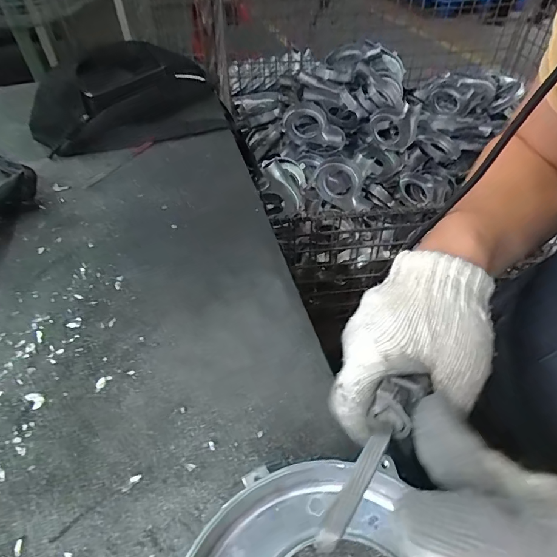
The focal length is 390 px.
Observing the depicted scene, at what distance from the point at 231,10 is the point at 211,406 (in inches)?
75.18

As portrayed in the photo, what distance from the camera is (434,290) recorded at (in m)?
0.243

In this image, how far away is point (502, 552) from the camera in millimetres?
126

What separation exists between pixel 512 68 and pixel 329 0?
787 mm

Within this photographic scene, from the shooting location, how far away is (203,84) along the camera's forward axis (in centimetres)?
61.8

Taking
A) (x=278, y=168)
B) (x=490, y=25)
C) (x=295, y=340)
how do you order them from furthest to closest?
1. (x=490, y=25)
2. (x=278, y=168)
3. (x=295, y=340)

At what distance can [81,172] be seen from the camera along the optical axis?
48.0 centimetres

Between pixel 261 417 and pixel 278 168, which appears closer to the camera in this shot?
pixel 261 417

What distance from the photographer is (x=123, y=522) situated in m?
0.216

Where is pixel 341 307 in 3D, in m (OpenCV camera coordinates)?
(0.173, 0.079, 1.082)

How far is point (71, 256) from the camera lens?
0.370 meters

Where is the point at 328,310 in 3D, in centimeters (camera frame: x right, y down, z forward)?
(13.7, 8.9, 107.8)

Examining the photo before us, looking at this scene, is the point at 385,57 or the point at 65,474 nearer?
the point at 65,474

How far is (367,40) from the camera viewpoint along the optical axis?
53.66 inches

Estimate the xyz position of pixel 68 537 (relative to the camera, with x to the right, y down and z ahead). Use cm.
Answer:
(-11.3, 13.9, 21.1)

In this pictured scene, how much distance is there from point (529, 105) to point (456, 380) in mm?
166

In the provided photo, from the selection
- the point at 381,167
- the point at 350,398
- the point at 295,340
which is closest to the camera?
the point at 350,398

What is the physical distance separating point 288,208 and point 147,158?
634 millimetres

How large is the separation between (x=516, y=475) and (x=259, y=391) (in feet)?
0.507

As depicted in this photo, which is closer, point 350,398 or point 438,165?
point 350,398

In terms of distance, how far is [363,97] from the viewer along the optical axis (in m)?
1.280

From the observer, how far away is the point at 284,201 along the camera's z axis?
3.587 ft

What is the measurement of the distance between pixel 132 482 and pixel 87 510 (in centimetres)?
2.6
